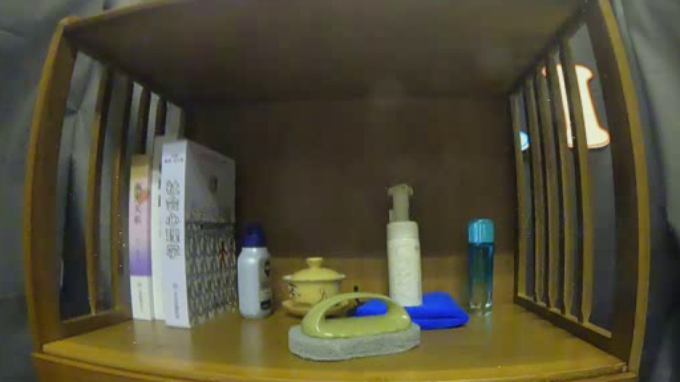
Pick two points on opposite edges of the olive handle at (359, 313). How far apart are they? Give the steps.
Actual size ≈ 10.3 cm
Opposite edges: (302, 317), (407, 311)
Apparent size = sqrt((407 - 302)^2 + (317 - 311)^2) = 105 px
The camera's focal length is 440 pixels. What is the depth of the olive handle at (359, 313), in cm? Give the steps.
Depth = focal length * actual size / apparent size = 440 * 10.3 / 105 = 43.2 cm
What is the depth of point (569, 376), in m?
0.296
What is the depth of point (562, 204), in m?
0.442
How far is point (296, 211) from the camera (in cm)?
66.3
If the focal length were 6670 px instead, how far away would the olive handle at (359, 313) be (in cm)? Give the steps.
Depth = focal length * actual size / apparent size = 6670 * 10.3 / 105 = 654.3 cm
